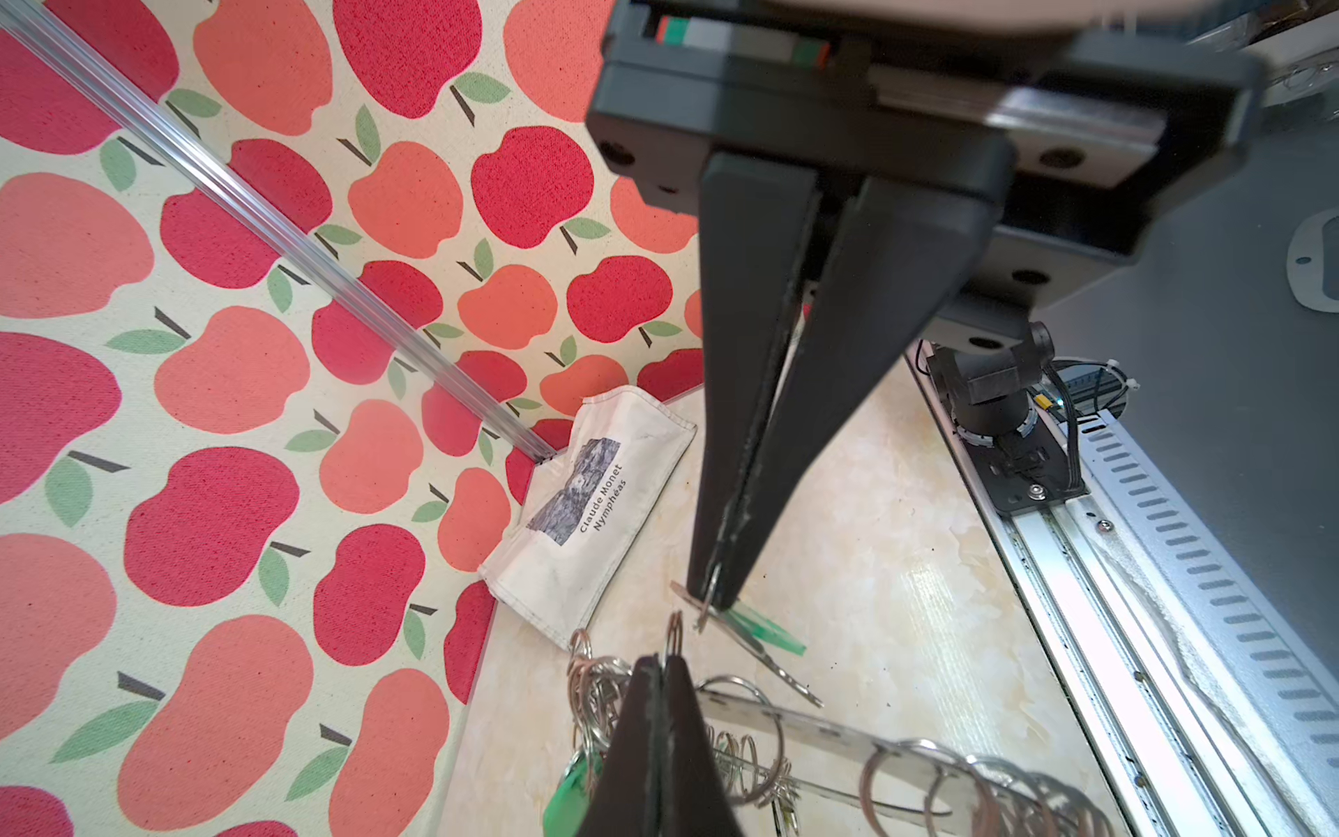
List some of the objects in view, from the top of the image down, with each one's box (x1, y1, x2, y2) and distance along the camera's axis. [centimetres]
apple print fabric: [0, 0, 702, 837]; 58.4 cm
white fabric pouch: [479, 386, 696, 649]; 68.5 cm

